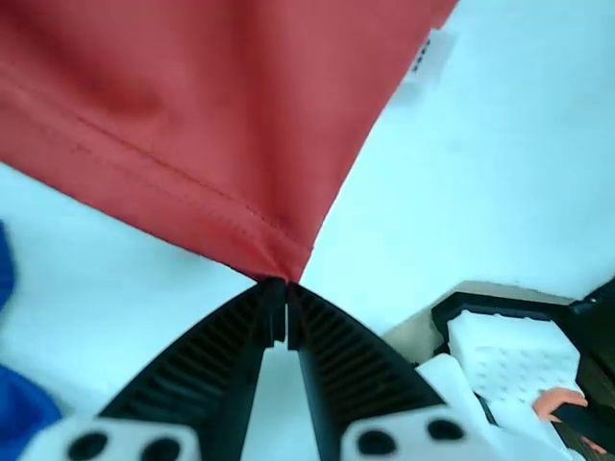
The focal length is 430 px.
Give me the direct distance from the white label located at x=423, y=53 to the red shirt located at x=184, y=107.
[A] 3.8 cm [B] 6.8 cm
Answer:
[B]
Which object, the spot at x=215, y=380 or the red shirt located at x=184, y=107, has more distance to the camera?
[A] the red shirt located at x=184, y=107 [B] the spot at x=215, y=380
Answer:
[A]
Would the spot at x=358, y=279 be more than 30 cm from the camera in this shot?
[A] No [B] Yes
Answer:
[A]
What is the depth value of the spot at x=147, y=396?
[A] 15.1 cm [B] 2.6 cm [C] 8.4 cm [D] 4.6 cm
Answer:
[C]
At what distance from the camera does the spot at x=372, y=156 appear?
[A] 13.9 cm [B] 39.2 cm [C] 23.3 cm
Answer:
[A]
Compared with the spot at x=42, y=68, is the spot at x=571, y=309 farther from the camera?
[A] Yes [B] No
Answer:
[A]
